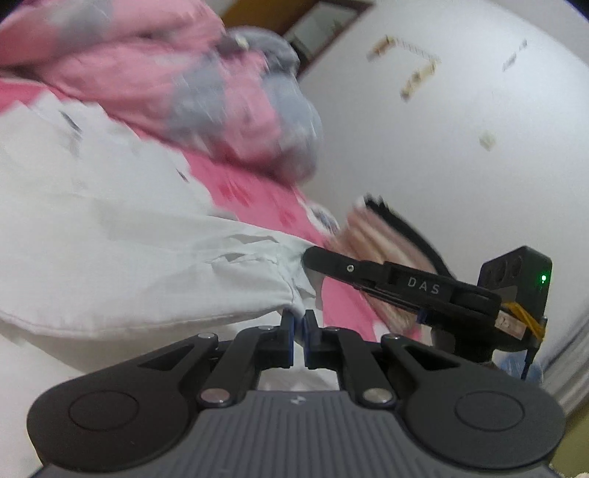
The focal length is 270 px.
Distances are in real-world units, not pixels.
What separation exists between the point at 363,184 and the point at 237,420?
1642 millimetres

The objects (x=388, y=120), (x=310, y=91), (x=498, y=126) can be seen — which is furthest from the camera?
(x=310, y=91)

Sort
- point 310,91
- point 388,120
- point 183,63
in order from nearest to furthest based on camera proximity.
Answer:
point 183,63 < point 388,120 < point 310,91

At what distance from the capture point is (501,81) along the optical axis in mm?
1109

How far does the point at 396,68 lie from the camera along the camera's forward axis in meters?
1.48

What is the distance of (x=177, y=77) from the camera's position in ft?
1.61

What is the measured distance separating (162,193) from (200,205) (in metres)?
0.07

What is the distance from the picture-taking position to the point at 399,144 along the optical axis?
146.7 cm

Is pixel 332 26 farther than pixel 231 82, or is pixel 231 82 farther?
pixel 332 26

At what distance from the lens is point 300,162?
79.8 centimetres

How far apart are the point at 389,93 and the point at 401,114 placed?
186 mm

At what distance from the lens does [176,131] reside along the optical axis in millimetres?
495

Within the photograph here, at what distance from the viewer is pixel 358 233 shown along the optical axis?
0.63m

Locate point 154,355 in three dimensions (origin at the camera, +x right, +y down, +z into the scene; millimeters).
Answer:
(-44, 33, 74)

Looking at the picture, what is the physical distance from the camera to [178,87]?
47.9 centimetres

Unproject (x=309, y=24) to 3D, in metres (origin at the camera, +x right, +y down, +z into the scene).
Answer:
(0.135, -2.375, 2.133)

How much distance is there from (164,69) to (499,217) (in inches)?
61.06

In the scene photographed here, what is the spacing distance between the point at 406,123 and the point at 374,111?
0.24m

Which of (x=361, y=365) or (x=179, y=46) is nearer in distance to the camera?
(x=361, y=365)

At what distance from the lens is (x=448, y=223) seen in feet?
4.27

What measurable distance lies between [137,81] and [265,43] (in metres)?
0.48

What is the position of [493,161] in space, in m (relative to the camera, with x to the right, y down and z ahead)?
(1.094, -0.496, 1.171)

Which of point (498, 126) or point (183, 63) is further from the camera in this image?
point (498, 126)
